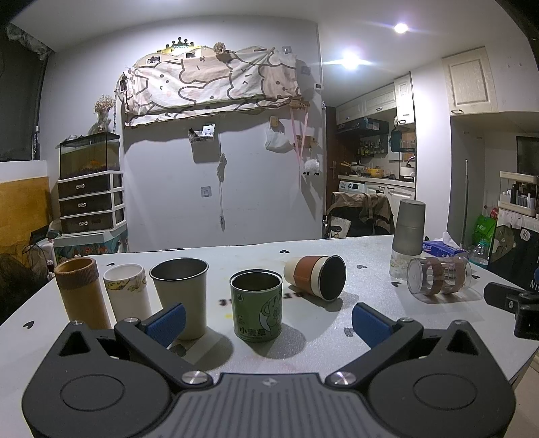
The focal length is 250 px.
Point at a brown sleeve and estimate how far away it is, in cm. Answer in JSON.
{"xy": [306, 273], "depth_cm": 43.2}
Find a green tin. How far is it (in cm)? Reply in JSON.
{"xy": [256, 310], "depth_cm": 31.7}
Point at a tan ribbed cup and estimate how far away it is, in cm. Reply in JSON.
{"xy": [80, 291], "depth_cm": 27.2}
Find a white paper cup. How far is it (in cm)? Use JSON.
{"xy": [127, 291], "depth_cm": 29.5}
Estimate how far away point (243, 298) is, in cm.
31.4
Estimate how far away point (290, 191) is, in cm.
135.1
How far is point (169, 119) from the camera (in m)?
1.087
